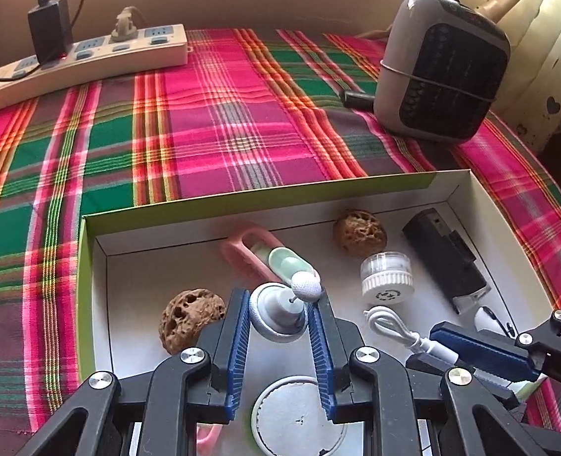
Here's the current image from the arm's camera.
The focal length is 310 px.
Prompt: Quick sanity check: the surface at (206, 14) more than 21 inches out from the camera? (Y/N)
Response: N

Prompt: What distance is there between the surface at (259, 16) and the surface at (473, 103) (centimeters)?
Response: about 35.6 centimeters

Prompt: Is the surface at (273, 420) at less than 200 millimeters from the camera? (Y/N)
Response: Y

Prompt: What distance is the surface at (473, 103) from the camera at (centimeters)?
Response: about 21.3 centimeters

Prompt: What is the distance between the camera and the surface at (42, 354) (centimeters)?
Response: about 10.8 centimeters

